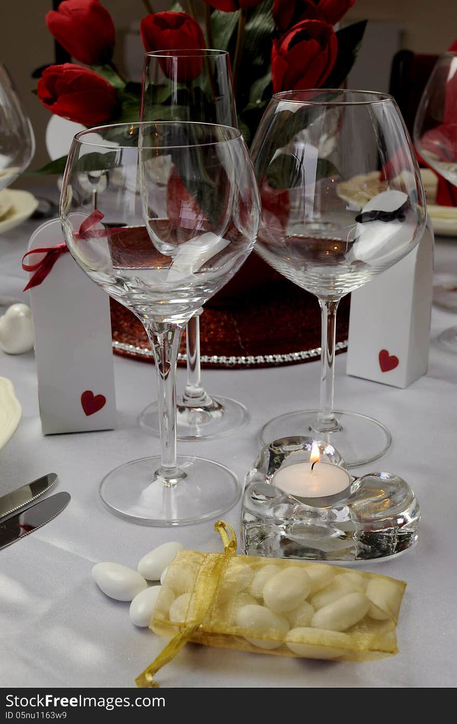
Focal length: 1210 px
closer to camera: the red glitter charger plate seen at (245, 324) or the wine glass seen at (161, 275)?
The wine glass
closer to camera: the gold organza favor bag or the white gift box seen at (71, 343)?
The gold organza favor bag
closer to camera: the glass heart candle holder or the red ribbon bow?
The glass heart candle holder
